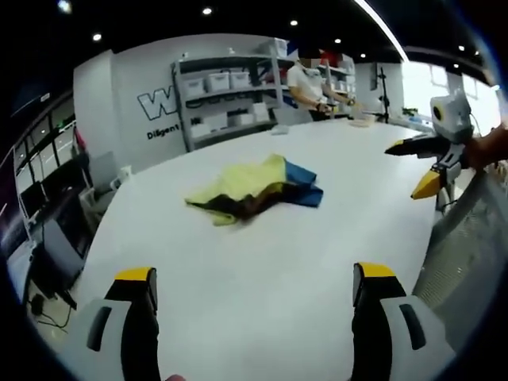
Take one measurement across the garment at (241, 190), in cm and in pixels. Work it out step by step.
Physical size ≈ 34.3 cm
Endpoints: (187, 202), (316, 176)
Size in pixels = √((316 - 187)² + (202 - 176)²) = 132 px
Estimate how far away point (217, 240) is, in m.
0.292
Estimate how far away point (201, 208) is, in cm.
39.5
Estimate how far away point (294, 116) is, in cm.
151.2
